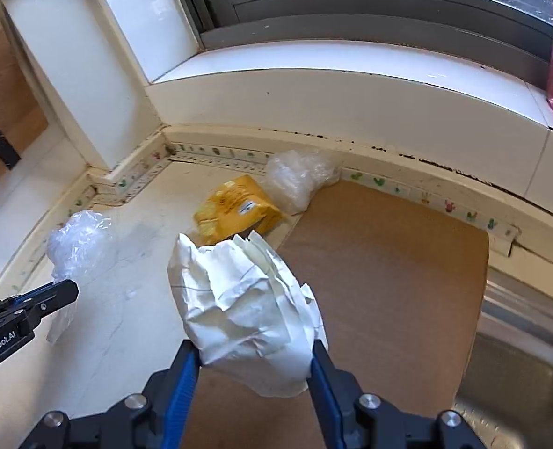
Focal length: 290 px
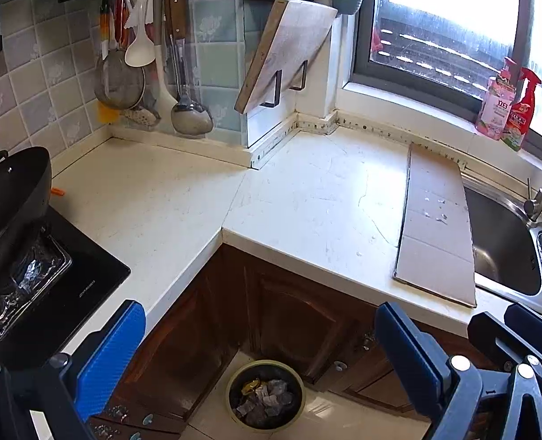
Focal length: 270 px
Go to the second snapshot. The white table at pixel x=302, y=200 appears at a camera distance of 53 cm.
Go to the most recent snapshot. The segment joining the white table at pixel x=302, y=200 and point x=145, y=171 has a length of 37 cm.
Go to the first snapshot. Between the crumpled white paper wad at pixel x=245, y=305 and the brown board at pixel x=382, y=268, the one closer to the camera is the crumpled white paper wad.
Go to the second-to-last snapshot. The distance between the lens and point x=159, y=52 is 32 cm.
